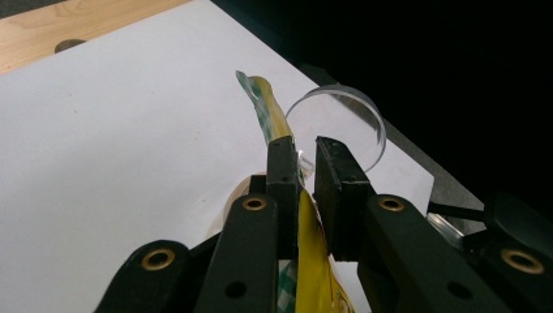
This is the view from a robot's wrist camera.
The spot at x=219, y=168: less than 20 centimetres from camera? no
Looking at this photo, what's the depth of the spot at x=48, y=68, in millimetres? approximately 312 millimetres
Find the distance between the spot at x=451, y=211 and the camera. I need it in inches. approximately 50.3 inches
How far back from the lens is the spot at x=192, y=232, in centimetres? approximately 28.4 centimetres
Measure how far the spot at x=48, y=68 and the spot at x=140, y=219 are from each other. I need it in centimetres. approximately 20.4 centimetres
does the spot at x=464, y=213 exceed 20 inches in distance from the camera yes
